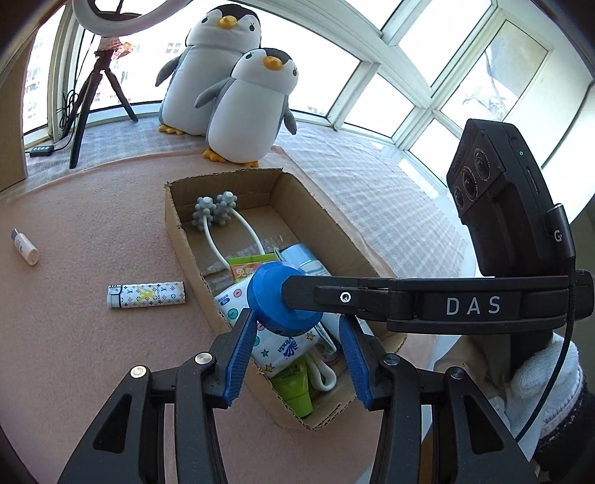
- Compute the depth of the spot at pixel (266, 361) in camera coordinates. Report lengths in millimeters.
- The depth is 153 millimeters.
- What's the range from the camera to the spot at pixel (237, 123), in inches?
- 11.8 inches from the camera.
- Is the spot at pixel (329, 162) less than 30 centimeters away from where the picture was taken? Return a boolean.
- False
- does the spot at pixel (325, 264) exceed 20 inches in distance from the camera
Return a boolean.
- False
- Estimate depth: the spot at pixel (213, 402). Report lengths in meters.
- It's roughly 0.063 meters from the lens.
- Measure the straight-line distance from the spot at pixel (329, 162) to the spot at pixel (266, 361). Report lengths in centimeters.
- Roughly 52.7 centimeters.
